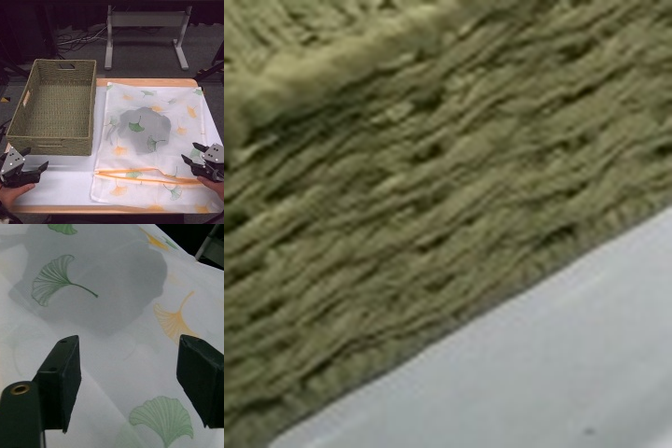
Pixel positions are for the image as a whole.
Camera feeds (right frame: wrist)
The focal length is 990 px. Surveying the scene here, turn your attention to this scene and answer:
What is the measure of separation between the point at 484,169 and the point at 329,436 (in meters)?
0.050

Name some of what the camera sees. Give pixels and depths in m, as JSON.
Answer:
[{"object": "olive basket", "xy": [353, 88], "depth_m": 0.120}]

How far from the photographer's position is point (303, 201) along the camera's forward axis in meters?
0.130

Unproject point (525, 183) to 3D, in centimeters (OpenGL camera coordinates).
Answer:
(1.2, 0.6, -15.7)

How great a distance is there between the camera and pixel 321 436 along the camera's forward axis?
159mm

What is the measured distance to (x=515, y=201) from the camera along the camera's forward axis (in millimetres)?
159

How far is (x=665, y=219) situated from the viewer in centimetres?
18.7

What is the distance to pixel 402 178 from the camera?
0.138m

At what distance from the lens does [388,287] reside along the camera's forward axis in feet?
0.499

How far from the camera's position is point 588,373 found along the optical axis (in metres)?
0.165

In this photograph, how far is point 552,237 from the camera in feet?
0.568

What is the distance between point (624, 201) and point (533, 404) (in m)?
0.042

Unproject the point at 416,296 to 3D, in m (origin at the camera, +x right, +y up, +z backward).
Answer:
(-0.005, -0.012, -0.158)

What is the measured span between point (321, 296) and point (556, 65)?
0.156 ft
